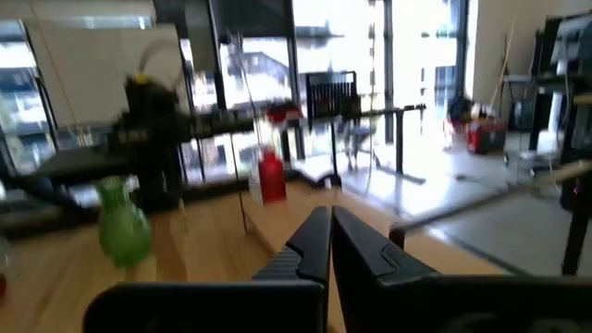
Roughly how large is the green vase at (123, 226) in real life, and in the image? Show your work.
Actual size: about 14.2 cm
Opposite edges: (118, 178), (128, 266)
Size in the image = sqrt((128 - 118)^2 + (266 - 178)^2) = 89 px
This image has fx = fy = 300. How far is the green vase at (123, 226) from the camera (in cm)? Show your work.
Distance from the camera = focal length * actual size / size in the image = 300 * 14.2 / 89 = 47.9 cm
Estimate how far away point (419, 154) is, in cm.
422.9
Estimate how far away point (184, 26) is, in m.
2.702
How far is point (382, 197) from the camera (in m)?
2.959
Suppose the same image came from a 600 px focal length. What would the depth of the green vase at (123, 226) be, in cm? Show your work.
Distance from the camera = focal length * actual size / size in the image = 600 * 14.2 / 89 = 95.7 cm
